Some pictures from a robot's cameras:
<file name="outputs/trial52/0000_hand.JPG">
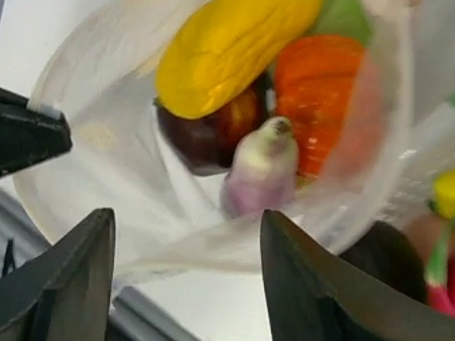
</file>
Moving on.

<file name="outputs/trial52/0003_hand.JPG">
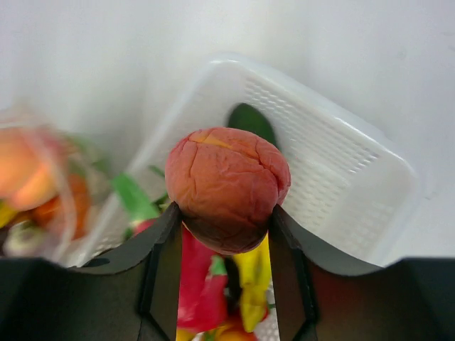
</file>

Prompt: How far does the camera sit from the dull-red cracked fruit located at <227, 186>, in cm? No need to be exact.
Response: About 12 cm

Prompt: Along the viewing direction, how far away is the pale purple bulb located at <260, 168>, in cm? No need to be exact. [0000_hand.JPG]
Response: About 25 cm

